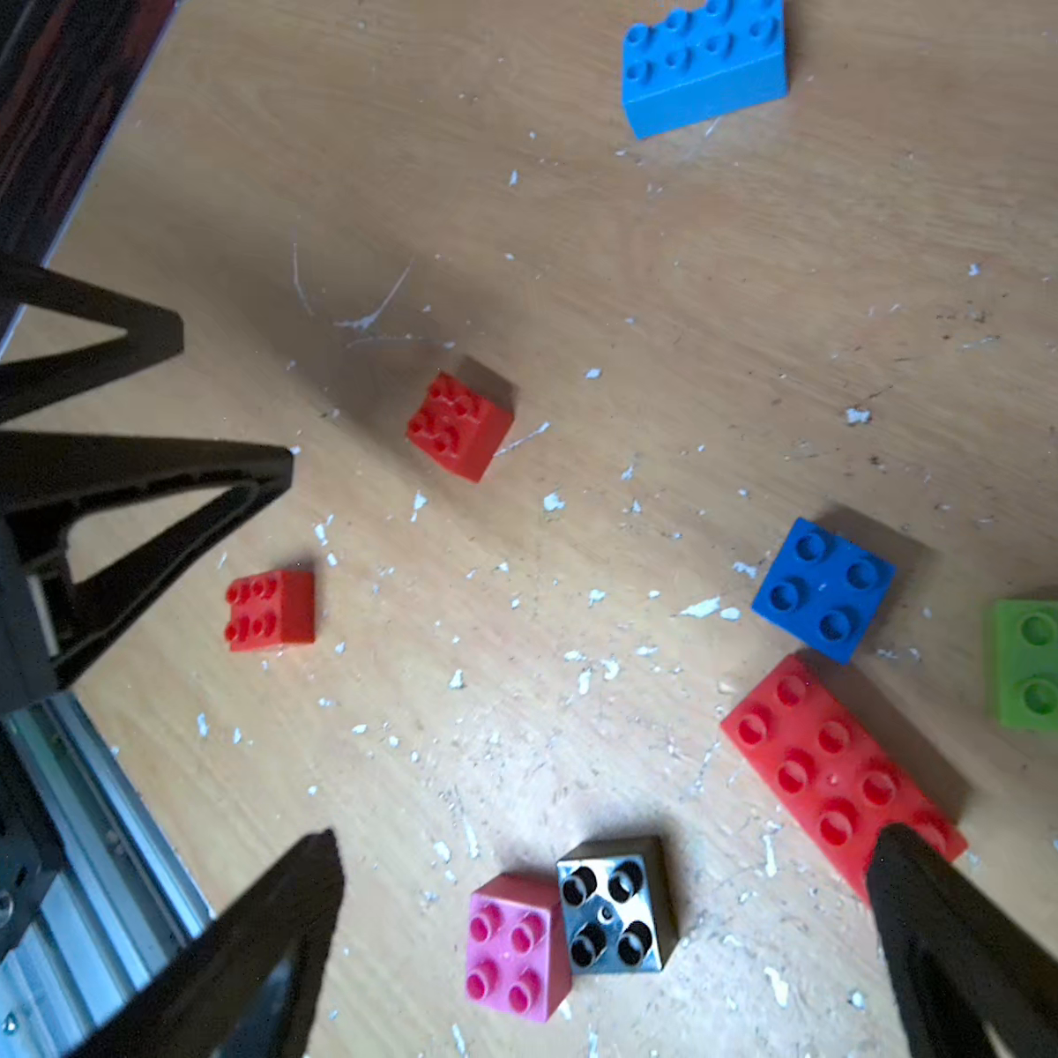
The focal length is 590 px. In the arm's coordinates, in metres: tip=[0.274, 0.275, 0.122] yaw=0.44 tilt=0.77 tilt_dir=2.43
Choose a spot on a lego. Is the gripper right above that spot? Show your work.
Lego: pixel (817, 758)
Going straight down, the gripper lands at: (717, 763)
Gap right in the image ≈ 0.033 m
Gap up in the image ≈ 0.006 m
Image right, in the arm's axes = (cos(yaw), sin(yaw)) = (cos(0.44), sin(0.44)) = (0.905, 0.426)
Image up, in the arm's axes = (-sin(yaw), cos(yaw)) = (-0.426, 0.905)
Move = gap right × image right + gap up × image up = 0.033 × (0.905, 0.426) + 0.006 × (-0.426, 0.905) = (0.027, 0.019) m
New position = tip + move = (0.274, 0.275) + (0.027, 0.019) = (0.301, 0.294) m
Length of the move = √(0.027² + 0.019²) = 0.033 m
Lined up (within 0.02 m)? 0.033 ≥ 0.02, so no
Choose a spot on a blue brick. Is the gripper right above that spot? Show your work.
Blue brick: pixel (705, 63)
Going straight down, the gripper lands at: (717, 763)
Gap right in the image ≈ 0.010 m, ignoring height (the point only appears left of the landing spot because of the viewpoint)
Gap up in the image ≈ 0.243 m
Image right, in the arm's axes = (cos(yaw), sin(yaw)) = (cos(0.44), sin(0.44)) = (0.905, 0.426)
Image up, in the arm's axes = (-sin(yaw), cos(yaw)) = (-0.426, 0.905)
Move = gap right × image right + gap up × image up = 0.010 × (0.905, 0.426) + 0.243 × (-0.426, 0.905) = (-0.094, 0.224) m
New position = tip + move = (0.274, 0.275) + (-0.094, 0.224) = (0.180, 0.499) m
Length of the move = √((-0.094)² + 0.224²) = 0.243 m
Lined up (within 0.02 m)? 0.243 ≥ 0.02, so no
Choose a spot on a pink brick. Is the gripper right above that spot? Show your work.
Pink brick: pixel (517, 957)
Going straight down, the gripper lands at: (717, 763)
Gap right in the image ≈ -0.064 m
Gap up in the image ≈ -0.057 m
Image right, in the arm's axes = (cos(yaw), sin(yaw)) = (cos(0.44), sin(0.44)) = (0.905, 0.426)
Image up, in the arm's axes = (-sin(yaw), cos(yaw)) = (-0.426, 0.905)
Move = gap right × image right + gap up × image up = -0.064 × (0.905, 0.426) + (-0.057) × (-0.426, 0.905) = (-0.034, -0.079) m
New position = tip + move = (0.274, 0.275) + (-0.034, -0.079) = (0.240, 0.196) m
Length of the move = √((-0.034)² + (-0.079)²) = 0.086 m
Lined up (within 0.02 m)? 0.086 ≥ 0.02, so no
